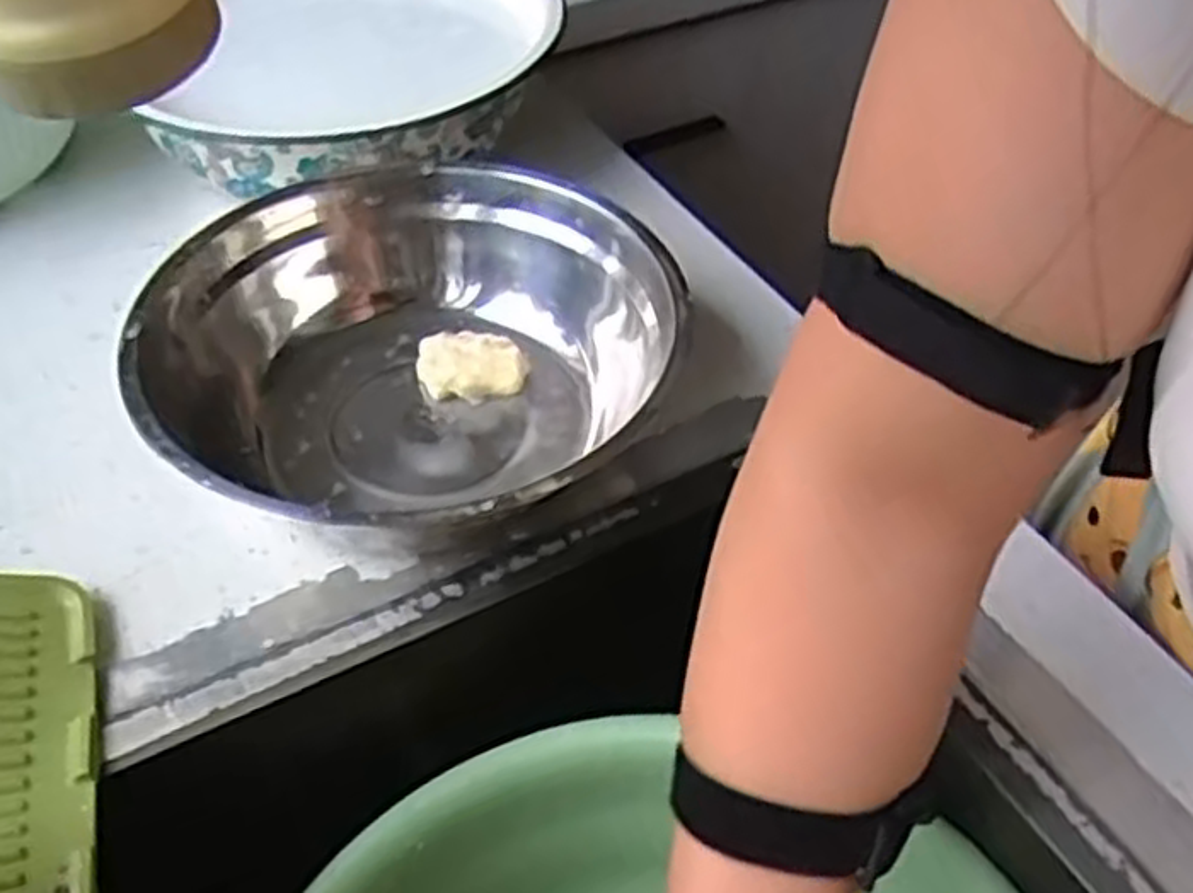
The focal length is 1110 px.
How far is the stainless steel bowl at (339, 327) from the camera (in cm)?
53.0
